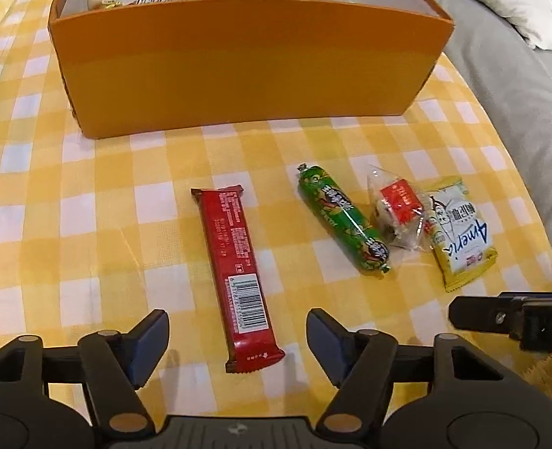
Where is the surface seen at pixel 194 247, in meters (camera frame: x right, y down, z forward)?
(-0.053, 0.015, 0.235)

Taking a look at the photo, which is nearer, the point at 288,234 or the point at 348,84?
the point at 288,234

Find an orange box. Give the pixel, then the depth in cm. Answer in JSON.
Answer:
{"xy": [250, 65], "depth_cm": 23.7}

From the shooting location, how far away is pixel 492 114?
52.1 centimetres

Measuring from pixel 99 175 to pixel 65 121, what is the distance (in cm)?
7.1

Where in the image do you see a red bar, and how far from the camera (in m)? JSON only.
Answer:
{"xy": [238, 270], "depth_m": 0.217}

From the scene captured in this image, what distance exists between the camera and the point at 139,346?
0.106 meters

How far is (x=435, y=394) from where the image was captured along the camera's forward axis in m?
0.067

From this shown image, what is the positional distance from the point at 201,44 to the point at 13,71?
23.3 centimetres

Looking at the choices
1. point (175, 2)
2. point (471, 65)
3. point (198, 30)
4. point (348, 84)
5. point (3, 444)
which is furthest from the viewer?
point (471, 65)

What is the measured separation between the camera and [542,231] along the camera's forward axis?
1.021 feet

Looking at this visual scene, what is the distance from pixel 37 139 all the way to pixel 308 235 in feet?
0.755

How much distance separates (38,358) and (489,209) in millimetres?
351

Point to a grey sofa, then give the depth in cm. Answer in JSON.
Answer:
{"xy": [529, 89], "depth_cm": 48.2}

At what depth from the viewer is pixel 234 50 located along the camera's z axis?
0.729 feet

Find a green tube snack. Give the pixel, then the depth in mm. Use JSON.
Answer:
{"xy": [343, 219], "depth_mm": 245}

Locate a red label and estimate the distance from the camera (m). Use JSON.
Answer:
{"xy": [399, 212], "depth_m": 0.231}

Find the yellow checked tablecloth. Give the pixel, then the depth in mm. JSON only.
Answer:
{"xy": [64, 197], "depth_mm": 231}

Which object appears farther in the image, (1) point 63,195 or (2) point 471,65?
(2) point 471,65

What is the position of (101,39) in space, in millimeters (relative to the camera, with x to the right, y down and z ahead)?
(-102, -113, 182)

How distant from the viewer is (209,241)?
226 millimetres

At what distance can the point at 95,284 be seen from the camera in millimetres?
209

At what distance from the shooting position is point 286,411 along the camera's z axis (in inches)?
7.85
